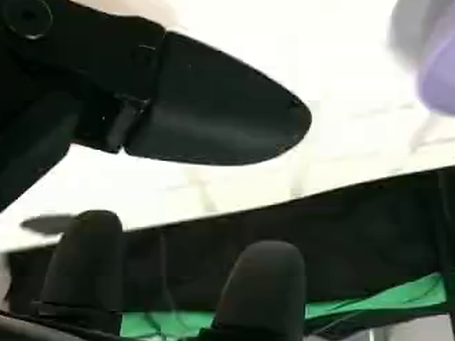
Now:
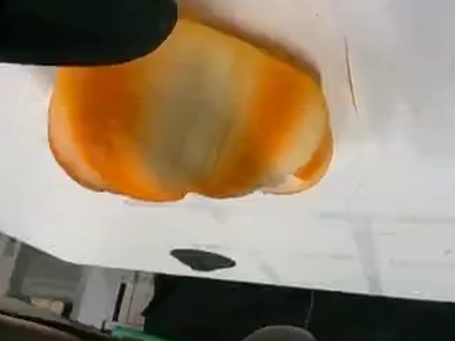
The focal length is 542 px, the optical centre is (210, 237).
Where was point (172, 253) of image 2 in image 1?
[23, 226]
